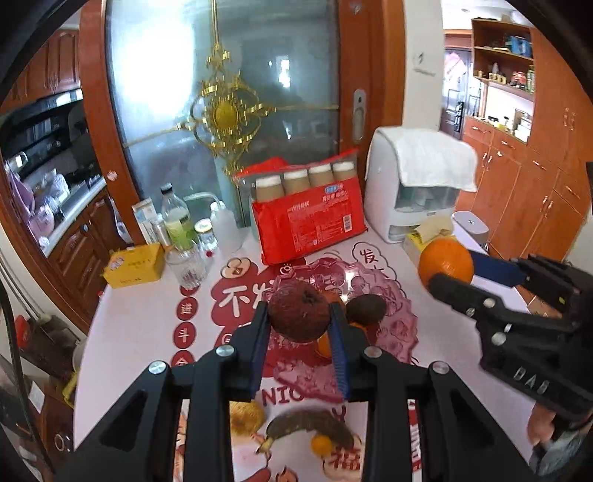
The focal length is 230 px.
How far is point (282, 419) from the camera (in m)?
0.27
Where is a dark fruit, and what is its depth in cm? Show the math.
Pixel: (297, 308)
Edges: (275, 292), (323, 333)
Size in the image = √((323 − 275)² + (333 − 292)²) = 63 px
True size ≈ 3.0 cm
Distance from the camera = focal length × true size ÷ size in the image = 230 × 3.0 ÷ 63 = 11.0 cm
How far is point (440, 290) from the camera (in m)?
0.12
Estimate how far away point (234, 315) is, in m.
0.44
